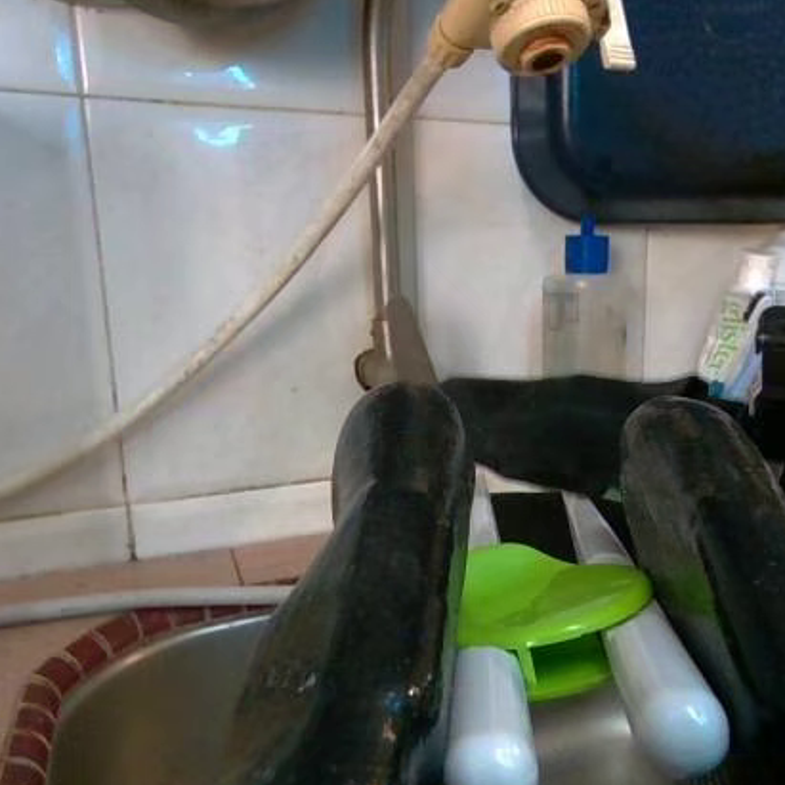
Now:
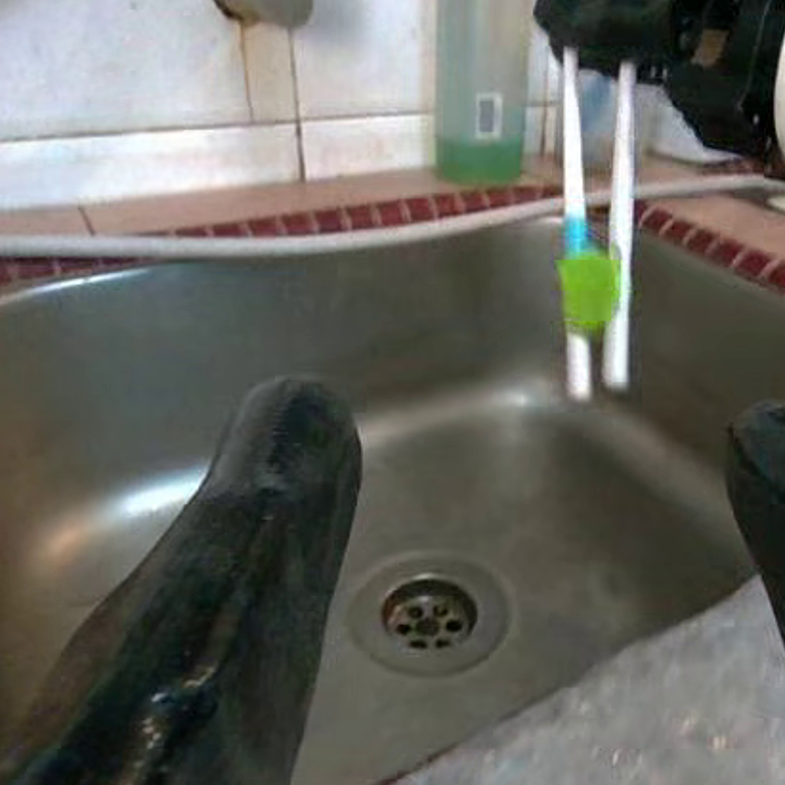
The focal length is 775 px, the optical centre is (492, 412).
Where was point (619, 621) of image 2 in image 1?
out of view
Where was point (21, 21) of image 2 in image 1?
[208, 409]
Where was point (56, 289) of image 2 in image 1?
[206, 633]
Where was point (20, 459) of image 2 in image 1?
out of view
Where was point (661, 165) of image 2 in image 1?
hidden
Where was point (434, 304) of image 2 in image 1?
hidden
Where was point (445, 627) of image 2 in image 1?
out of view
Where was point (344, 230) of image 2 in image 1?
hidden
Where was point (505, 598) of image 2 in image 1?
out of view
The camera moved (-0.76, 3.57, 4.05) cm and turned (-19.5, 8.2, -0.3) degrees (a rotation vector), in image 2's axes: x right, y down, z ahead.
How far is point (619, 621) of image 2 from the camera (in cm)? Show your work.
Same point in image 1: out of view, so can't triangulate
Depth ≈ 41.4 cm
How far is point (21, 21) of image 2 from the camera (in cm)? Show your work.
Same point in image 1: (208, 409)
Lens distortion: small
Corrected for the turn = (208, 409) rotated by (19.5, -8.2, 0.3) degrees = (50, 122)
Parallax in y = 122 − 21 = 101 px
Pixels from centre = 122 − 412 = -290 px
Depth = (focal length × move down − pixels from centre × move ahead) / parallax = (775 × 3.57 − (-290) × 4.05) / 101 = (2766.75 − (-1174.5)) / 101 = 3941.25 / 101 = 39.0 cm
